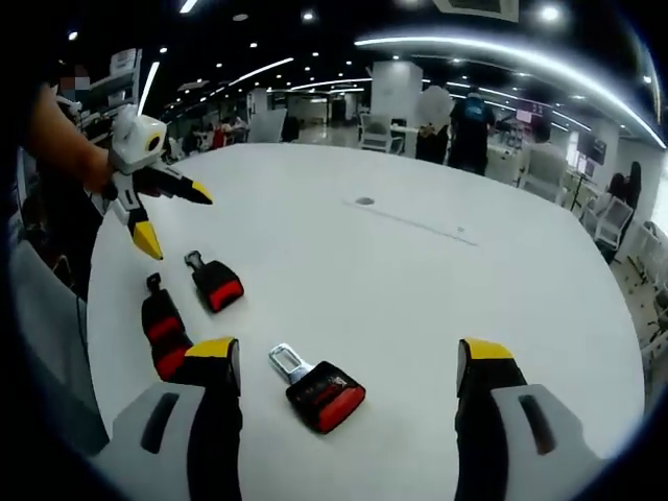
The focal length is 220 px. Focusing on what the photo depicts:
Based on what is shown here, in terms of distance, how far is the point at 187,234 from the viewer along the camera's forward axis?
398mm

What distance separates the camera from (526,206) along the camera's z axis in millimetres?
529

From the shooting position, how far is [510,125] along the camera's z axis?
8.044 ft

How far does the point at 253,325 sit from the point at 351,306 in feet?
0.377

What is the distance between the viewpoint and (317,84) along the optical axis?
5073mm

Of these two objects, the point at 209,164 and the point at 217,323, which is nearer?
the point at 217,323

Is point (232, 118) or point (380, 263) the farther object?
point (232, 118)

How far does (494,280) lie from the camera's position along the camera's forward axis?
0.271 meters

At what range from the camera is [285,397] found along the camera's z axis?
15.8 cm

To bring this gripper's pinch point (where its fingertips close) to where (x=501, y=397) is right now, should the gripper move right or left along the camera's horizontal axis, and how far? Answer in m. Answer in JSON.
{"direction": "right", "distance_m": 0.042}

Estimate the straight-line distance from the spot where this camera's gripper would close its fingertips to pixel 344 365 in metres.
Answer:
0.078

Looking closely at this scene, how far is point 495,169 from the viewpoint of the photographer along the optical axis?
7.688ft

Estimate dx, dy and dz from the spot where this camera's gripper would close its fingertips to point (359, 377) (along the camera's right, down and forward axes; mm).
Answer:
(13, 56, 51)

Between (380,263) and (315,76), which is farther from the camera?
(315,76)

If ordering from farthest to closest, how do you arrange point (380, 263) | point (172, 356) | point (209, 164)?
point (209, 164), point (380, 263), point (172, 356)

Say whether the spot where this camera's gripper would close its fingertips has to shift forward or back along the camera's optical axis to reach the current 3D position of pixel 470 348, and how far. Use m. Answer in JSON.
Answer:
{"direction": "back", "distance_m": 0.056}

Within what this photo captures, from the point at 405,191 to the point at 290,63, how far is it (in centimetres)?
686.4

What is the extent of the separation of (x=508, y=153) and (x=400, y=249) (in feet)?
9.895

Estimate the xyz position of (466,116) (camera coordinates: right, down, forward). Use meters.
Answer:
(1.588, -1.676, 2.125)

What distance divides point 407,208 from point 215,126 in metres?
6.731

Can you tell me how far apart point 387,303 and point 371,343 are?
6.0 centimetres

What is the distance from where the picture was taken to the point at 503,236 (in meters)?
0.374

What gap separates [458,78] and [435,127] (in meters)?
3.617

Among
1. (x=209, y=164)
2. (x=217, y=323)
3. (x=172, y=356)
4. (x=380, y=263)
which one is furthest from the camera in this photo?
(x=209, y=164)

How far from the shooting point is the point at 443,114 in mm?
2134

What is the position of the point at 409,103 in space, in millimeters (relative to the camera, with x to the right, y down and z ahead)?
(1588, -3351, 4185)

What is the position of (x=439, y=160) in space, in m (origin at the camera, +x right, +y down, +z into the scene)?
(1.208, -1.075, 2.375)
